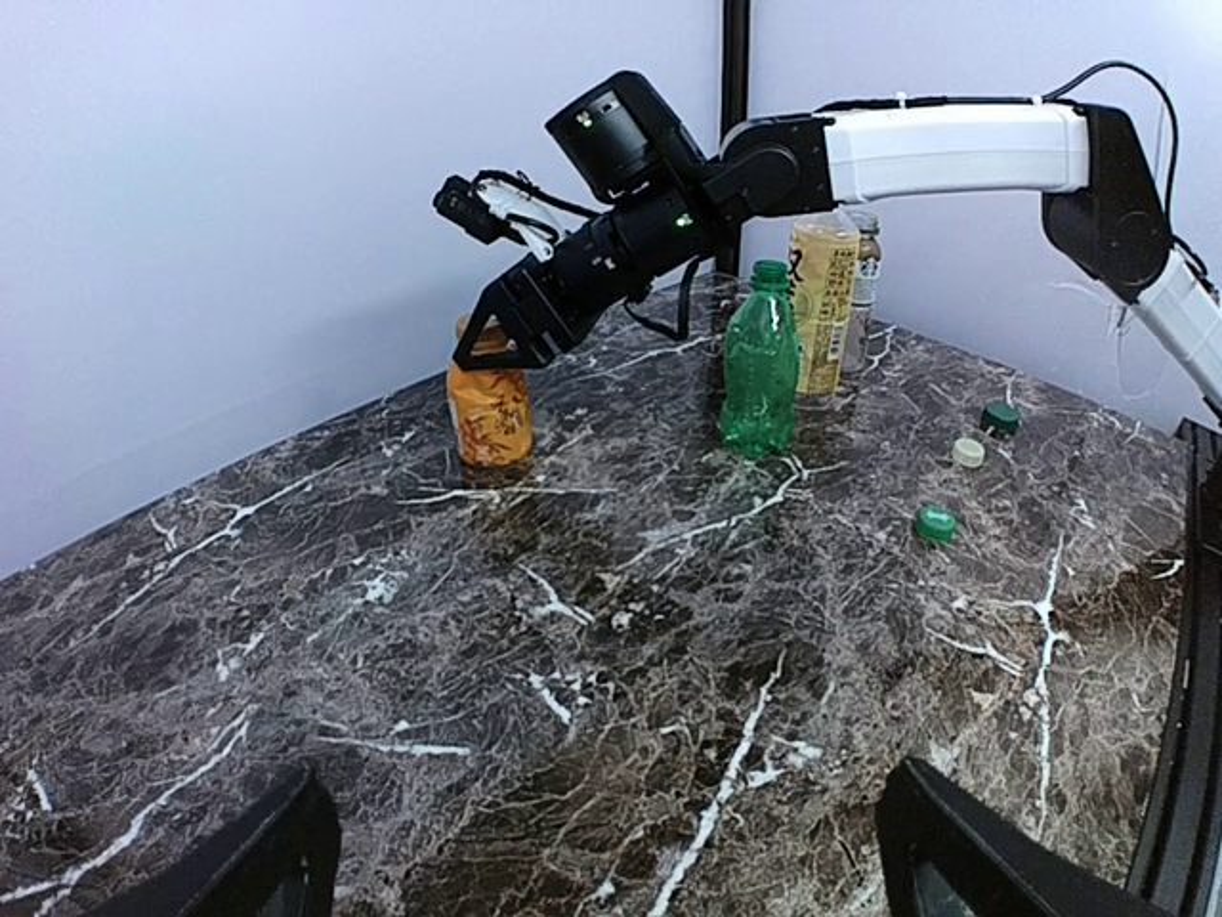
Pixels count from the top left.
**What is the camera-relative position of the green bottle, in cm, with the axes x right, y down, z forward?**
(12.3, -9.4, 47.3)

